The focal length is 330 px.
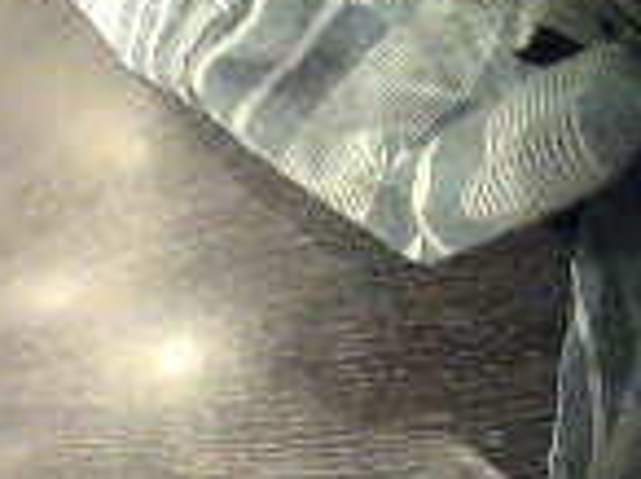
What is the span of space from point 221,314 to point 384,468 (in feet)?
0.201

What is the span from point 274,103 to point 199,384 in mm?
80

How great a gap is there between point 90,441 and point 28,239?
90mm

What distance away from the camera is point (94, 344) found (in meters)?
0.090

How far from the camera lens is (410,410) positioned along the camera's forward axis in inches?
3.11

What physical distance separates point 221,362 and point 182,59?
3.25 inches

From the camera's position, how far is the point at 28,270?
98 millimetres

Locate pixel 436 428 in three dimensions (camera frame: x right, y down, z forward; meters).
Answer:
(0.033, 0.044, 0.078)

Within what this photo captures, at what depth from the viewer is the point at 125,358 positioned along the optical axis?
3.48 inches

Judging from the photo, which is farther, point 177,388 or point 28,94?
point 28,94

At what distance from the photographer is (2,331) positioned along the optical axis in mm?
97

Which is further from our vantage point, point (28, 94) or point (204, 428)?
point (28, 94)

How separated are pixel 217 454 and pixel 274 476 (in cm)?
1.9

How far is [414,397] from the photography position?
0.261ft

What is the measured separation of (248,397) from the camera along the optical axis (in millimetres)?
83

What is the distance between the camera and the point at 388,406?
0.261 feet

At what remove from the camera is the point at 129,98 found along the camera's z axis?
3.97 inches

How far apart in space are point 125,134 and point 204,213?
0.043m

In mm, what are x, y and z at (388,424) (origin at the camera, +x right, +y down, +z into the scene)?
(20, 44, 79)

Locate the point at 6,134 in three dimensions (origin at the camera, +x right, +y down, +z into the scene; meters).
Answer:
(-0.136, -0.064, 0.110)
